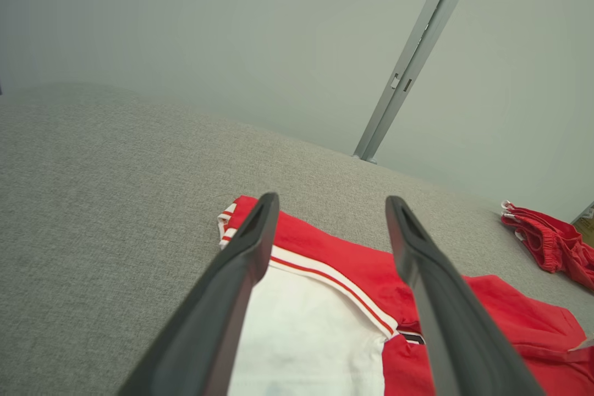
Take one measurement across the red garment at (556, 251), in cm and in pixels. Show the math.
Physical span: about 7.7 cm
Edges: (548, 271), (569, 224)
Span in pixels = sqrt((569 - 548)^2 + (271 - 224)^2) = 51 px
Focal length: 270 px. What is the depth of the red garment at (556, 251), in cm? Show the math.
Depth = focal length * physical span / span in pixels = 270 * 7.7 / 51 = 40.8 cm
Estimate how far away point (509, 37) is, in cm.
63.9
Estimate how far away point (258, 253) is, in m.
0.084
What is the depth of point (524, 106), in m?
0.740
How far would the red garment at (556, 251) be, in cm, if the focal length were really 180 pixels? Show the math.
Depth = focal length * physical span / span in pixels = 180 * 7.7 / 51 = 27.2 cm
